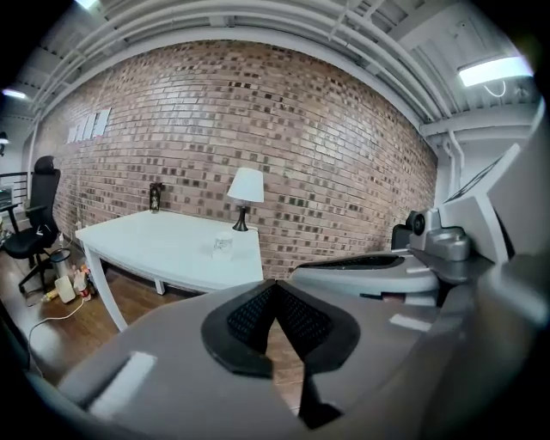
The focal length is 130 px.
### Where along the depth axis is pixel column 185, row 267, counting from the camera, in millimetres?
Roughly 328 mm.

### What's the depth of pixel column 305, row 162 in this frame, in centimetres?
Roughly 89.2 cm.

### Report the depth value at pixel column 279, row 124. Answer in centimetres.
Roughly 80.8 cm.

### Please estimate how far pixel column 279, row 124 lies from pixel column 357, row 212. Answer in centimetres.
Roughly 97.2 cm.

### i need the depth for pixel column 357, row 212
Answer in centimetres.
Roughly 105.3 cm.

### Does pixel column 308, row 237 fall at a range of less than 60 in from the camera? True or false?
True.

